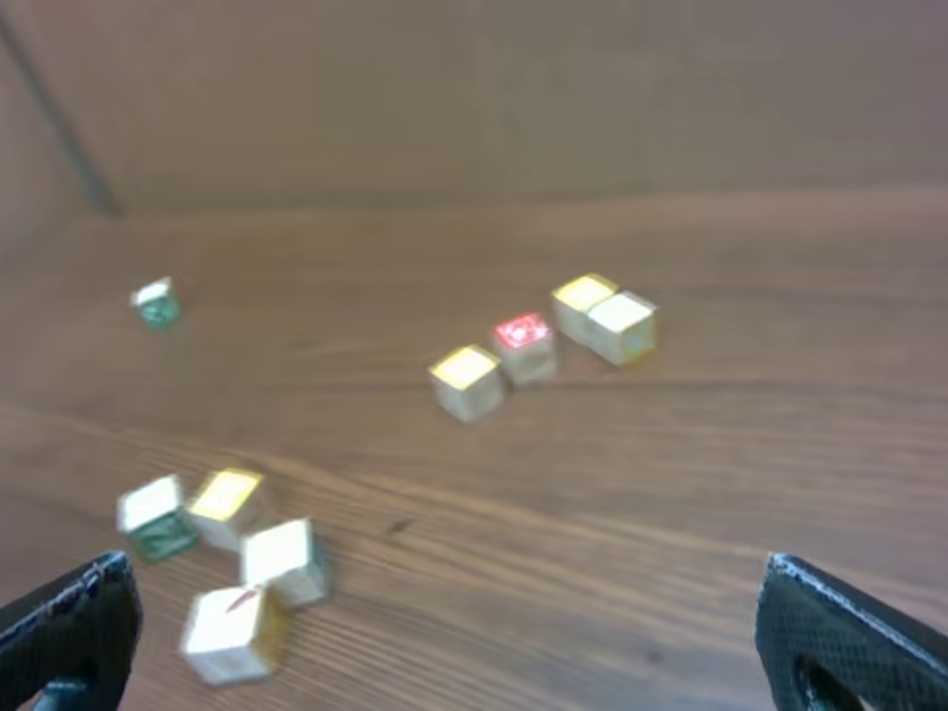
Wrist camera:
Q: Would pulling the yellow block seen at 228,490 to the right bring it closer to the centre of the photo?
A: yes
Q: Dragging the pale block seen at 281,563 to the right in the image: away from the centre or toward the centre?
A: toward the centre
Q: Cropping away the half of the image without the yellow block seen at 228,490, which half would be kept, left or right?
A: left
